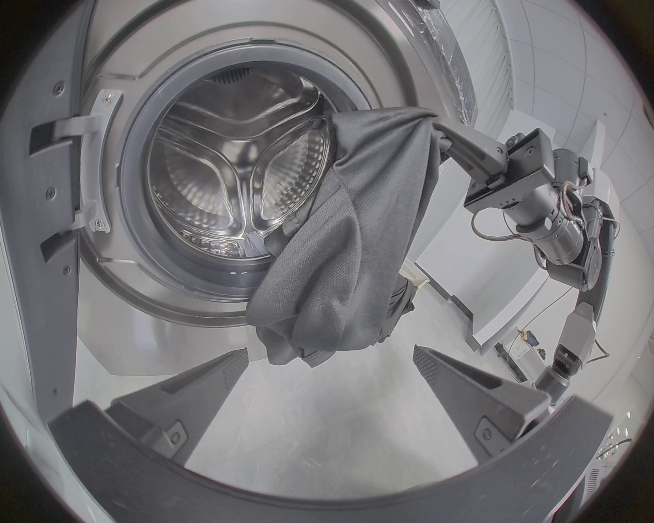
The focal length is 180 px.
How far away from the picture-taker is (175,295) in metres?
0.194

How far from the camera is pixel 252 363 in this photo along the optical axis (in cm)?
46.0

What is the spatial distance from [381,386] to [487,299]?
6.958 feet

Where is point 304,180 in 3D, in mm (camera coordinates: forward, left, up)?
(522, 67, 252)

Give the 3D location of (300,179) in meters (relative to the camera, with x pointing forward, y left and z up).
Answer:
(0.517, 0.078, 0.254)

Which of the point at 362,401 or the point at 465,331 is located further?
the point at 465,331

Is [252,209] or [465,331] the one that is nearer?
[252,209]

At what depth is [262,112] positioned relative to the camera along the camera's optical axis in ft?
1.037

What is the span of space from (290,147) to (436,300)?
2.197 metres

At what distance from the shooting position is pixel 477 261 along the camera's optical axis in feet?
6.059

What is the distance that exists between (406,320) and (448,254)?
4.992 ft

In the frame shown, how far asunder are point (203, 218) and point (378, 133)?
482mm

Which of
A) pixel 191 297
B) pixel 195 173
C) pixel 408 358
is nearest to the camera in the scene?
pixel 191 297

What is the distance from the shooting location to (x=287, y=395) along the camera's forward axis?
433mm

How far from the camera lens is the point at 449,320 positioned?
157.5cm

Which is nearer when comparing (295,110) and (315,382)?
(295,110)

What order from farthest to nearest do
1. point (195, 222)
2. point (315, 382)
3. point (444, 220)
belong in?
point (444, 220) > point (315, 382) > point (195, 222)

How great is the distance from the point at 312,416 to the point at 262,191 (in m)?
0.668

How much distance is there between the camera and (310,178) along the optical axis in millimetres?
522

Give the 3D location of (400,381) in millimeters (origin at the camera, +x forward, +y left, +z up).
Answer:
(668, -338, -543)

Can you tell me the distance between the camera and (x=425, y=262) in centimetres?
230.8

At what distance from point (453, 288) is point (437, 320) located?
3.271 feet

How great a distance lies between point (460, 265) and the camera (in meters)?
2.000
